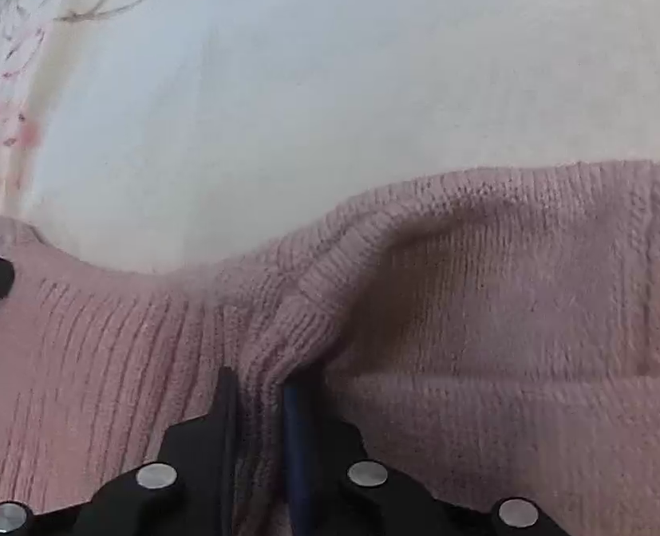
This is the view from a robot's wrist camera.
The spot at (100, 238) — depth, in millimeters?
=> around 173 millimeters
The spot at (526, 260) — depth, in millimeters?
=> around 95 millimeters
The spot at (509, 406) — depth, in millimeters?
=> around 88 millimeters
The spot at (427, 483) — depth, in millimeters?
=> around 94 millimeters
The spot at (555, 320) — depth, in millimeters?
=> around 88 millimeters
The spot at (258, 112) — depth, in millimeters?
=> around 147 millimeters
